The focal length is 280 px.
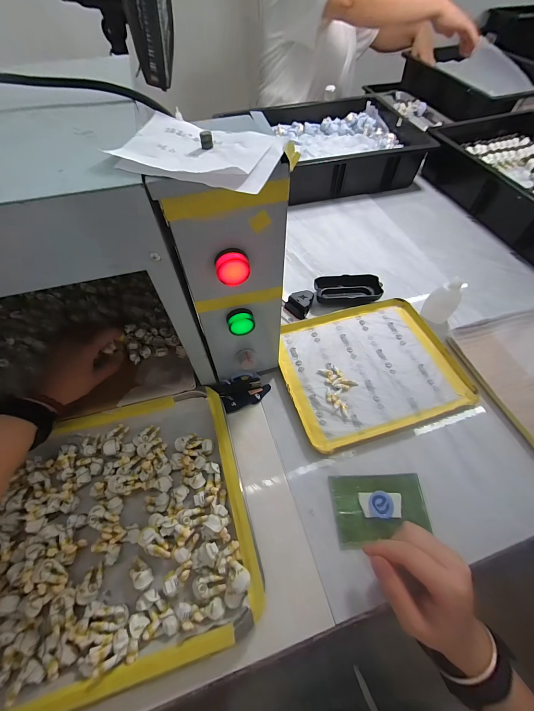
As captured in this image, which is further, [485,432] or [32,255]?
[485,432]

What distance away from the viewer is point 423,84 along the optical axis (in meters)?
0.838

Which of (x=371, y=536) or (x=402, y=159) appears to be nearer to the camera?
(x=371, y=536)

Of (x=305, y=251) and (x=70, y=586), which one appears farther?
(x=305, y=251)

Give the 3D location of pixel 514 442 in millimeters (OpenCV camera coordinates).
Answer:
(310, 110, 356)

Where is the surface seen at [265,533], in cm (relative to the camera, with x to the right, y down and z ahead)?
(-0.1, 20.0, 31.9)

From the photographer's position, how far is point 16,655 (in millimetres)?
250

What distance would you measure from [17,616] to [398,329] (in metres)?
0.556

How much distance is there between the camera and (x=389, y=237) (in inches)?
22.96

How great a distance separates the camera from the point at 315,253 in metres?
0.558

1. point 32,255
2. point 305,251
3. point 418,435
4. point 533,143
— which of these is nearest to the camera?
point 32,255

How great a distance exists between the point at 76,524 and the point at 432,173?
3.028ft

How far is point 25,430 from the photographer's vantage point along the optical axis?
285mm

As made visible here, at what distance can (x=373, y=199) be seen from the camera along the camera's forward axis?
2.153 ft

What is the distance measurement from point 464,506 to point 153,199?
44.1cm

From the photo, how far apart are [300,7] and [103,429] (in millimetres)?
1063

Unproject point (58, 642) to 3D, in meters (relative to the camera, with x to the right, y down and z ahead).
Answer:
(-0.185, 0.256, 0.252)

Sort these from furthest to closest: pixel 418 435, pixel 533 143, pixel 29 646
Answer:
pixel 533 143
pixel 418 435
pixel 29 646

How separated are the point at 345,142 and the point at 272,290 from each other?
65.1 centimetres

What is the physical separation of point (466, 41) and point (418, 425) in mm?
921

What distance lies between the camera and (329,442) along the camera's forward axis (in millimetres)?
358

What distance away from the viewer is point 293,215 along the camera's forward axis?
612 mm

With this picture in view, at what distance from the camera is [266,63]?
2.800 feet
